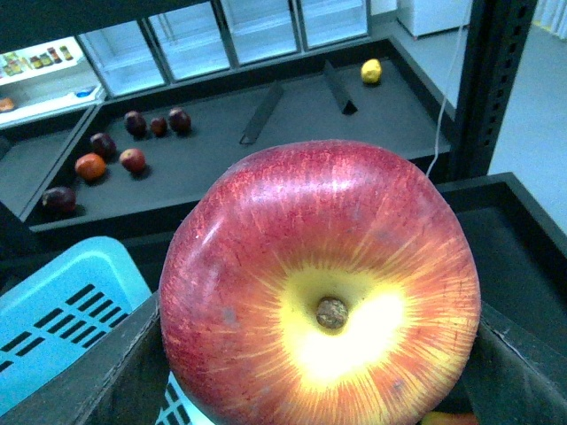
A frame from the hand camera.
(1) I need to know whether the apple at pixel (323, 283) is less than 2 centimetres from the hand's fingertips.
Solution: no
